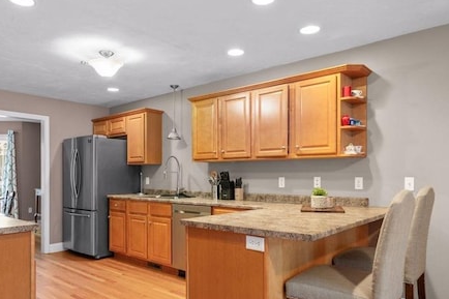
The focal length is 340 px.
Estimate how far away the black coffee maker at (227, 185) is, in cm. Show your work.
Edges: (226, 171), (226, 199)
Actual size ~ 35.8 cm
Size in the image = 199 - 171 = 28 px
Distance = focal length * actual size / size in the image = 340 * 35.8 / 28 = 434.7 cm
